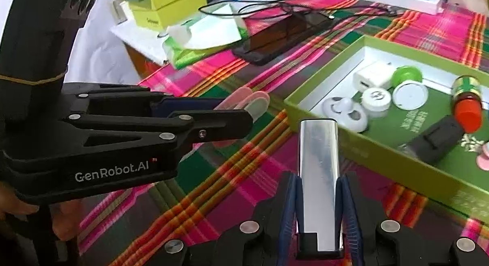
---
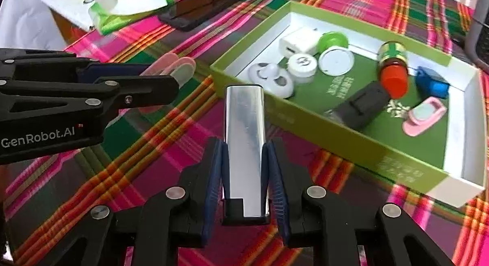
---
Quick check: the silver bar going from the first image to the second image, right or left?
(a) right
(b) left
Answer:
(b)
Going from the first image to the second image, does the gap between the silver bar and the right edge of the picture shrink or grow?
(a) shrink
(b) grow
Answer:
(b)
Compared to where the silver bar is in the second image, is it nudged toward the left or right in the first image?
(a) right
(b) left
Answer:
(a)
